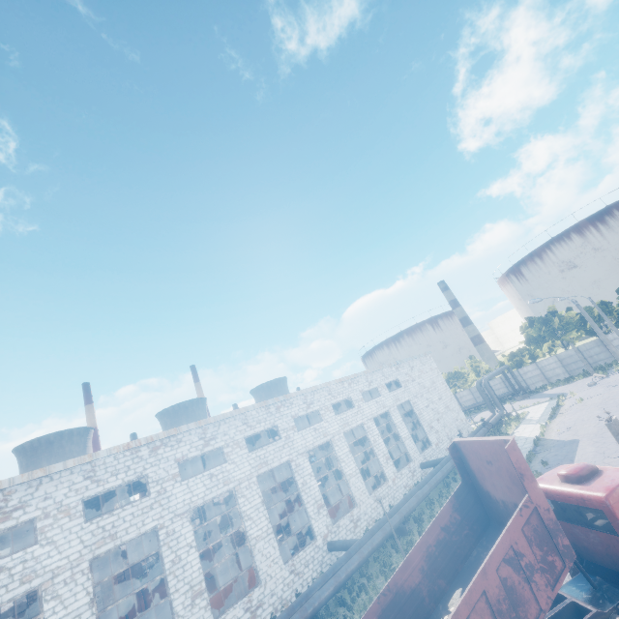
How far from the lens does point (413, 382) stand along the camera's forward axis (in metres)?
37.3

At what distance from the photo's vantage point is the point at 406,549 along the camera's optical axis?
17.0 meters

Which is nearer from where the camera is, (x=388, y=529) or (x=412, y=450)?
(x=388, y=529)

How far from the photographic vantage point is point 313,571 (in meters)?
19.3

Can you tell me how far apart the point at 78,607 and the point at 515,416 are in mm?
42074

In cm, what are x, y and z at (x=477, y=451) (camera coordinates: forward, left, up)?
(966, -524, -442)

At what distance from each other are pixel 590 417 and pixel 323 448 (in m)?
31.3

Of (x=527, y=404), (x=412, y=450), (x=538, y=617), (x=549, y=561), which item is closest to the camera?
(x=538, y=617)

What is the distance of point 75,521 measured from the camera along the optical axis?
14.2m

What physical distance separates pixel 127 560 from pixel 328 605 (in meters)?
51.6

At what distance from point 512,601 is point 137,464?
670 inches

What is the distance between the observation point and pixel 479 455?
9617mm

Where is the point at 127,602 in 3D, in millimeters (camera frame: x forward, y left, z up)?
(23531, 13861, -22244)

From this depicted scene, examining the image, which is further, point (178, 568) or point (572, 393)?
point (572, 393)

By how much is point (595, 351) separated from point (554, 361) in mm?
5002

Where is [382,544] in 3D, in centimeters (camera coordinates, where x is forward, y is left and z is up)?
(1827, -431, -1384)

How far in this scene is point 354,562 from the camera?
16.5 meters

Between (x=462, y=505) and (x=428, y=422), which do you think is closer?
(x=462, y=505)

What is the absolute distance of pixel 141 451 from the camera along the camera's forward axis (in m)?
17.1

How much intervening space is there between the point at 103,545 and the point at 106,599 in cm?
1903

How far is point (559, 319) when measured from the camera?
154 ft

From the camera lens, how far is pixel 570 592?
8406 millimetres

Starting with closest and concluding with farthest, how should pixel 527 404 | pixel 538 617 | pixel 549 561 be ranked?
1. pixel 538 617
2. pixel 549 561
3. pixel 527 404
